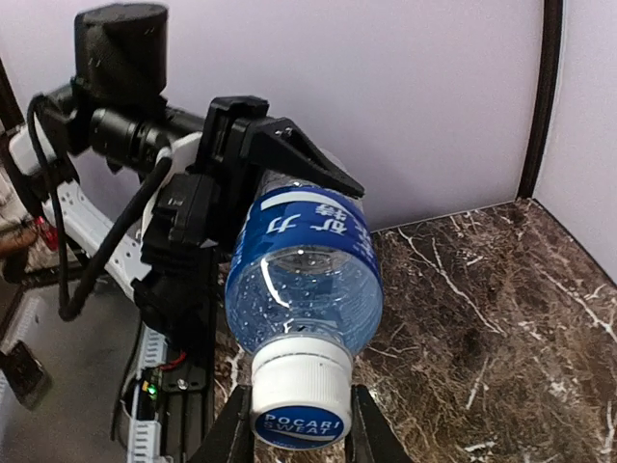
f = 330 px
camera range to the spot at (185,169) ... 0.19 metres
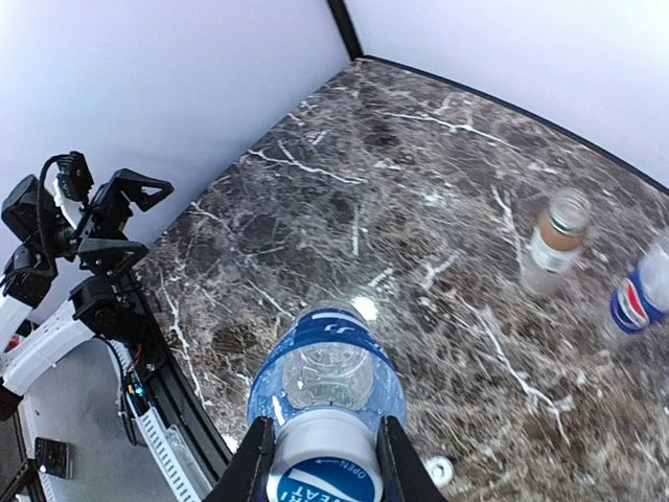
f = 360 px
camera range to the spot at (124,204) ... 0.42 metres
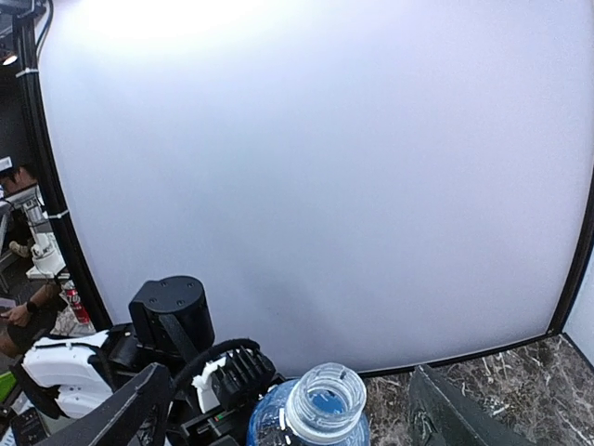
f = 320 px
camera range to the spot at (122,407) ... 0.06 metres
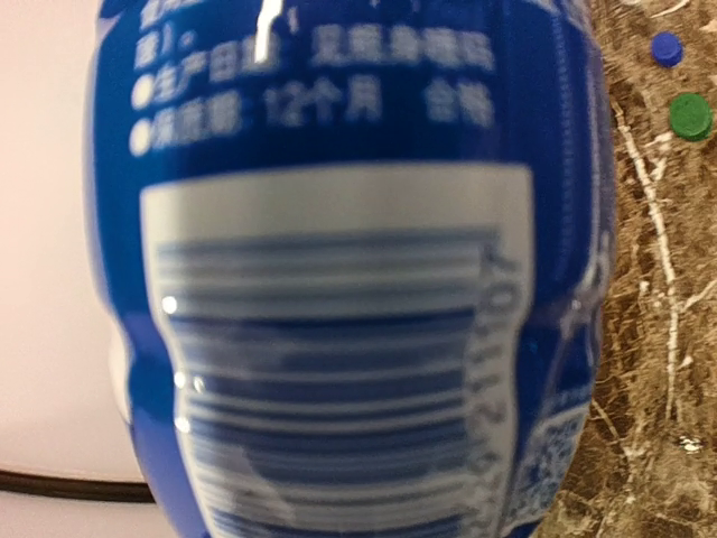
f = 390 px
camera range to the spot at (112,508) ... 0.46 metres
